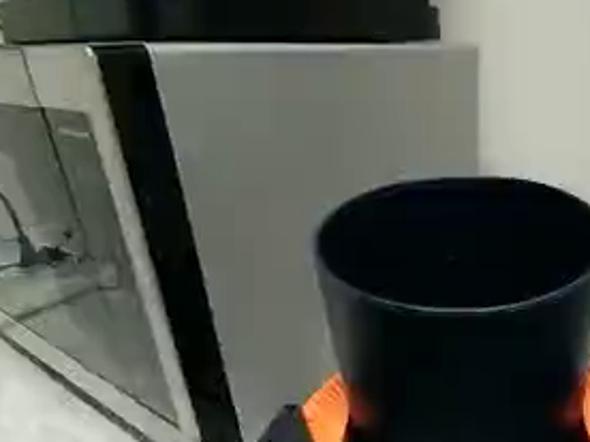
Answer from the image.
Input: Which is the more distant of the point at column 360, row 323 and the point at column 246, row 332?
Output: the point at column 246, row 332
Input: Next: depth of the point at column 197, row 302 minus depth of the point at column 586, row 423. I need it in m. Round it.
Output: approximately 0.24m
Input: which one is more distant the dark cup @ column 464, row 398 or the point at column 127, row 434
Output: the point at column 127, row 434
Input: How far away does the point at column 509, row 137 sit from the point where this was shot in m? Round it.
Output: approximately 0.58m
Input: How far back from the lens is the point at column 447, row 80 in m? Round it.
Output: approximately 0.50m
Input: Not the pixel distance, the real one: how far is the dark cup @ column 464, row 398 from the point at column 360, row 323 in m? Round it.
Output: approximately 0.03m
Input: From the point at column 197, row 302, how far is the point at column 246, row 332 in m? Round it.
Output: approximately 0.05m
